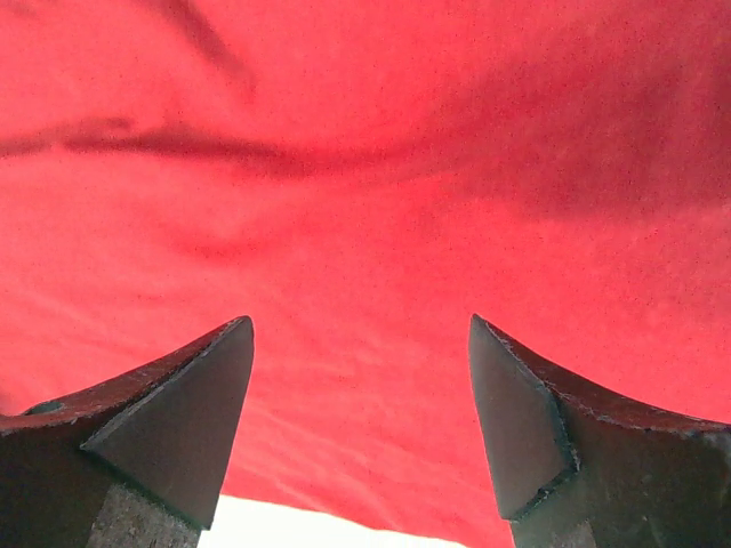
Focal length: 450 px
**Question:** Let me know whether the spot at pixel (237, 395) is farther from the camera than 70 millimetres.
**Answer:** Yes

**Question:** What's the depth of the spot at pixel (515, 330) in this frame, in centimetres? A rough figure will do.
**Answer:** 21 centimetres

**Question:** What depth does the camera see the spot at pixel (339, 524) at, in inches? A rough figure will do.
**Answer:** 12 inches

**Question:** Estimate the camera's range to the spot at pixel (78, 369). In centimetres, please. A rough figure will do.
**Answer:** 30 centimetres

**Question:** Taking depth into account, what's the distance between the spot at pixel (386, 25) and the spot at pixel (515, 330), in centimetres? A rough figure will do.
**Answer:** 14 centimetres

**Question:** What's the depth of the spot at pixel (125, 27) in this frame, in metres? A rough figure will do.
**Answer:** 0.18 metres

